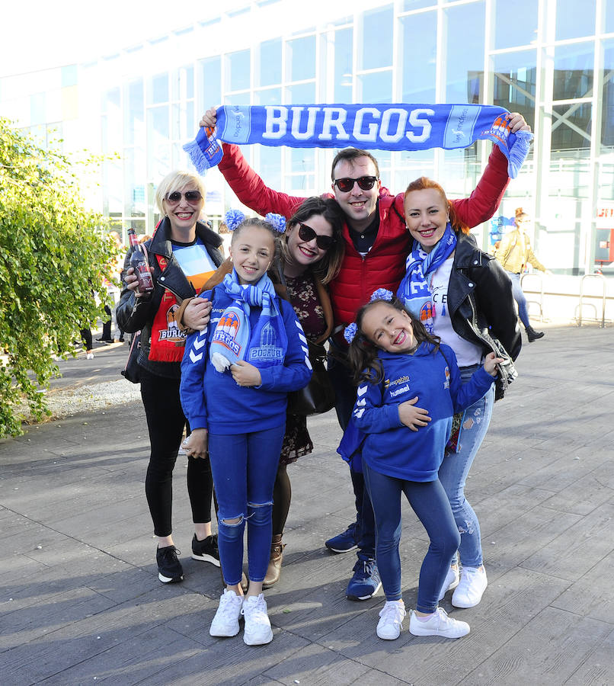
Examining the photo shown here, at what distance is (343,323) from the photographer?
354 cm

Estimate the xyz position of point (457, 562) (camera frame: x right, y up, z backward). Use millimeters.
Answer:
(756, -1104, -3596)

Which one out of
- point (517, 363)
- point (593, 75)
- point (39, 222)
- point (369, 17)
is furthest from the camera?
point (369, 17)

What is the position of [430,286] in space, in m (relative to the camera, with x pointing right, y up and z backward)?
(0.55, 0.25, -3.21)

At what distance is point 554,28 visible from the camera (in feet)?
51.1

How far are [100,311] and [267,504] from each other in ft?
13.7

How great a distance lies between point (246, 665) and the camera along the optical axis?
9.62 feet

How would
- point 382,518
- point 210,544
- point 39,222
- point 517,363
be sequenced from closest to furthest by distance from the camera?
point 382,518 < point 210,544 < point 39,222 < point 517,363

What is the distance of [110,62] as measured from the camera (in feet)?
90.3

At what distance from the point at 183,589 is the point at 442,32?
655 inches

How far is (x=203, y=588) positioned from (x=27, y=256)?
3.57 m

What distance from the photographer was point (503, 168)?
3.32m

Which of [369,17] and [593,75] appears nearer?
[593,75]

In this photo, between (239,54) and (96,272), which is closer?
(96,272)

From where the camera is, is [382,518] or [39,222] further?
[39,222]

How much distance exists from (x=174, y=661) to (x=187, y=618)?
0.36 meters

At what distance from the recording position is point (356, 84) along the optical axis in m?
19.1

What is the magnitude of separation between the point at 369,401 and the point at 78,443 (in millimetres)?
3874

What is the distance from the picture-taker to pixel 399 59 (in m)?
18.1

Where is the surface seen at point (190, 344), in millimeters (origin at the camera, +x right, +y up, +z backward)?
(-529, -5, -3238)

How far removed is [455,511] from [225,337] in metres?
1.34

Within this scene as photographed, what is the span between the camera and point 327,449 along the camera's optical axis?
19.6 feet

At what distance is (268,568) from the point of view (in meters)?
3.67
